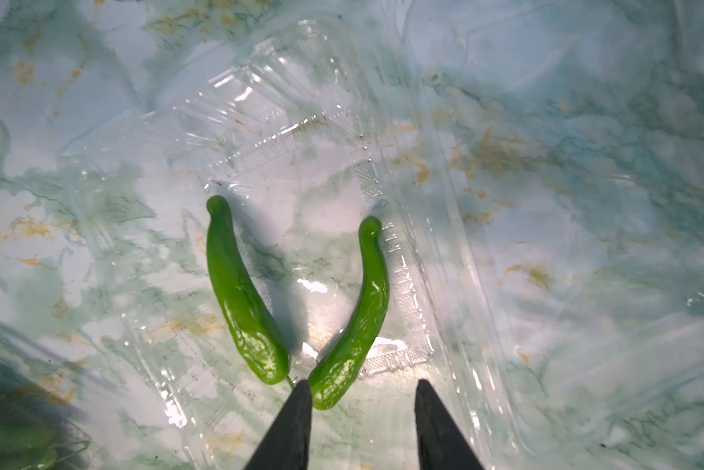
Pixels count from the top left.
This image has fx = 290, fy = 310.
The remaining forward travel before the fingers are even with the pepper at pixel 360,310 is 6 centimetres.
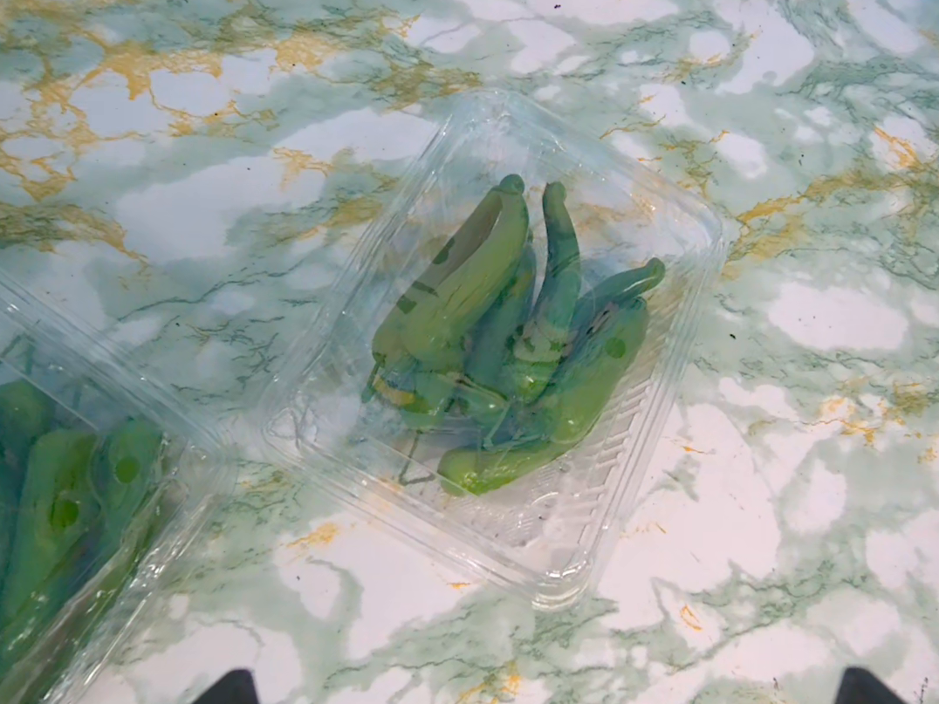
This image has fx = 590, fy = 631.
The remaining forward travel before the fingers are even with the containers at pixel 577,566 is 14 centimetres.
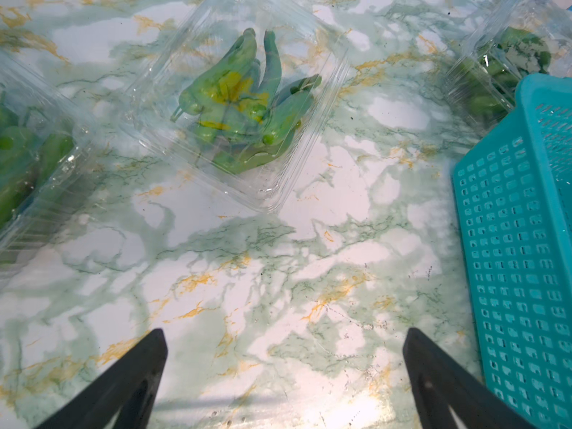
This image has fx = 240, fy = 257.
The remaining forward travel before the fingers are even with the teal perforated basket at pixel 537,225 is 10 centimetres.
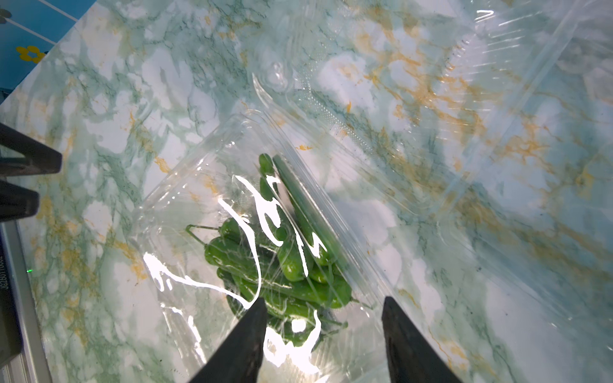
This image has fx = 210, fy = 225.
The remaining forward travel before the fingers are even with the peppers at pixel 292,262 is 5 centimetres.
